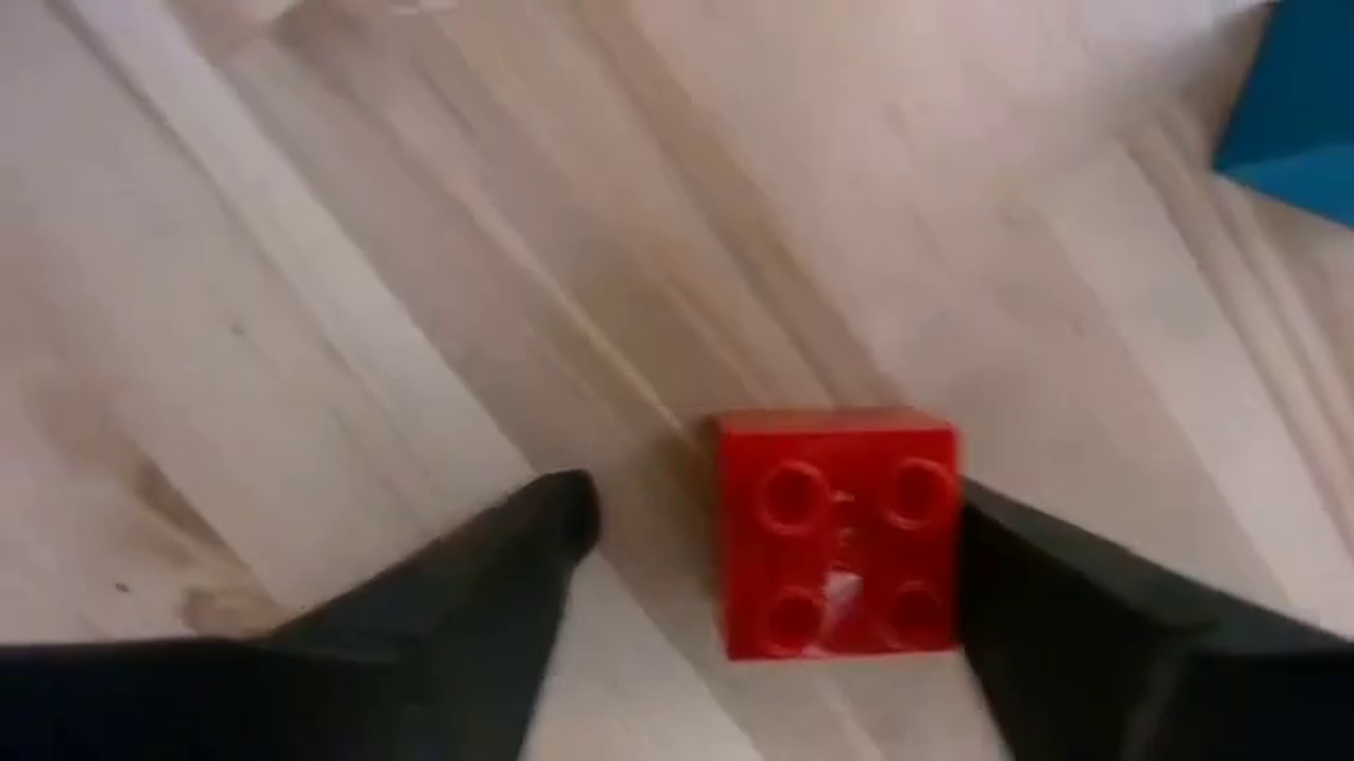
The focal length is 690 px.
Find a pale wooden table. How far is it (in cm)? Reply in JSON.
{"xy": [318, 275], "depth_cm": 9.3}
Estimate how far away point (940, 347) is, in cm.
10.1
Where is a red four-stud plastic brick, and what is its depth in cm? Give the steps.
Position in the image: (836, 529)
Edge pixels: (718, 537), (959, 530)
Apparent span = √((959 − 718)² + (537 − 530)²) = 241 px
Actual span ≈ 3.1 cm
Depth = focal length × actual span / apparent span = 690 × 3.1 / 241 = 8.9 cm
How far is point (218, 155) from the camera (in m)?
0.090
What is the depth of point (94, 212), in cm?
9.0
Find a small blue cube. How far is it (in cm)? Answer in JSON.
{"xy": [1291, 117], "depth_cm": 9.4}
